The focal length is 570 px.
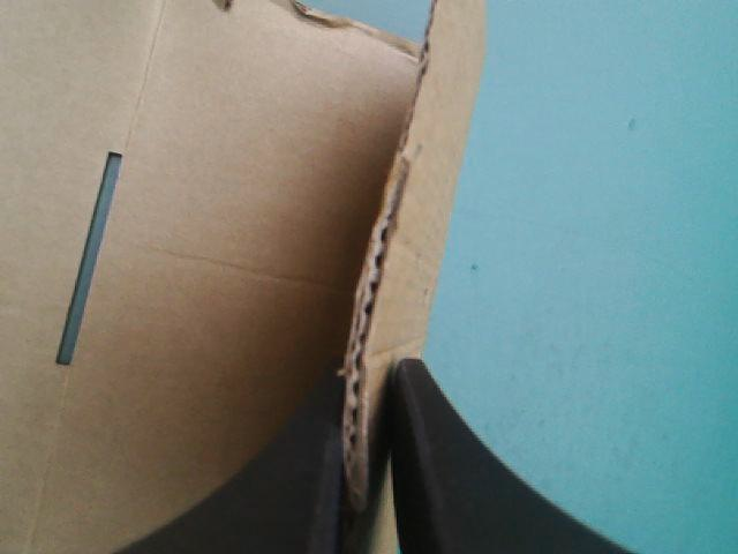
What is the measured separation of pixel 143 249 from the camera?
0.540 feet

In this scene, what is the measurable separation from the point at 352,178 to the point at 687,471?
0.569 ft

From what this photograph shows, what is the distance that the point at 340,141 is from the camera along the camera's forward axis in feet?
0.603

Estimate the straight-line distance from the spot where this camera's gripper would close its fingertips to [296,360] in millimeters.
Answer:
60

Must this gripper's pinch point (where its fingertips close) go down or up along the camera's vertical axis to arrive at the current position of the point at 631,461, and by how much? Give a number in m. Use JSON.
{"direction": "down", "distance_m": 0.047}

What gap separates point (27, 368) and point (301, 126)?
103 mm

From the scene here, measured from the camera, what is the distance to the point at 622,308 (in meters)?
0.216

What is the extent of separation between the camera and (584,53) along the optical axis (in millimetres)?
214

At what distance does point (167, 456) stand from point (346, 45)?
0.449ft

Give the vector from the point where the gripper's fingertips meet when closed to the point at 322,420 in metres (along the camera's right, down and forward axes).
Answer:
(-0.009, -0.005, -0.031)

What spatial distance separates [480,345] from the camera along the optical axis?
197 millimetres

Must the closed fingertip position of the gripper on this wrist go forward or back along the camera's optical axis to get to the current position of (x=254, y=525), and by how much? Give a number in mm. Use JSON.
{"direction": "back", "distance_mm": 59}

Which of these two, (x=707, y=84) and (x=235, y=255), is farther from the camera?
(x=707, y=84)

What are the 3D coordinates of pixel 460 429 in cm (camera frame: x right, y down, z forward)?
(1.5, 2.8, 9.0)

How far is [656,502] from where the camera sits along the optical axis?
8.59 inches

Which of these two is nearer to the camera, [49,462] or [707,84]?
[49,462]

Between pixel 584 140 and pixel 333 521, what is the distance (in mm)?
182

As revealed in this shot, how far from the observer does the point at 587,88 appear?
0.702ft

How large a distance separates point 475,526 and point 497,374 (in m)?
0.139

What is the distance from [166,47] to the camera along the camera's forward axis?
0.553 feet

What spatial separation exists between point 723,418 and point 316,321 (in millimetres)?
172

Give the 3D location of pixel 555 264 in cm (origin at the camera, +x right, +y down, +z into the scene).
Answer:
(6.8, 0.5, 20.8)

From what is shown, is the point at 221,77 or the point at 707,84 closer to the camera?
the point at 221,77

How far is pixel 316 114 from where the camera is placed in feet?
0.595

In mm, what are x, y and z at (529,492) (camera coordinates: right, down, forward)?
(21, 31, 74)
